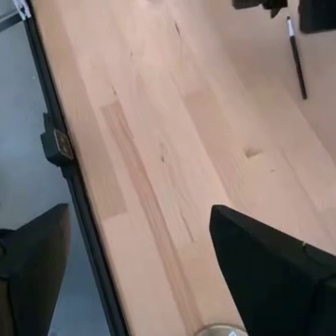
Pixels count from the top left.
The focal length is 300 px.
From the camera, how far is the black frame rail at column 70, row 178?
469 mm
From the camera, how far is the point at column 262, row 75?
486 mm
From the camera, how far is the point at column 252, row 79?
486 mm
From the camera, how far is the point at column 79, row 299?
1264 mm
